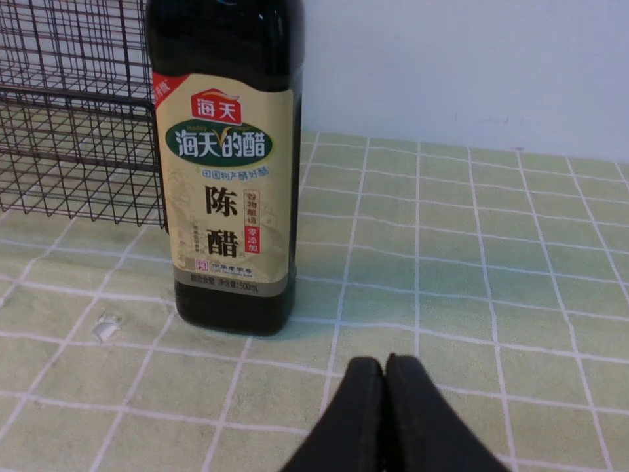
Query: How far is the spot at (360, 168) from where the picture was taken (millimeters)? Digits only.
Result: 540
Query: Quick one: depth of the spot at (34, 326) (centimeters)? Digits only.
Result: 35.7
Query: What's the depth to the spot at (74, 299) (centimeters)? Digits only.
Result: 37.8
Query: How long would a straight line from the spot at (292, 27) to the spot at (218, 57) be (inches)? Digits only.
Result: 1.3
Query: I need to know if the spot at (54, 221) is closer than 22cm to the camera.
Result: No
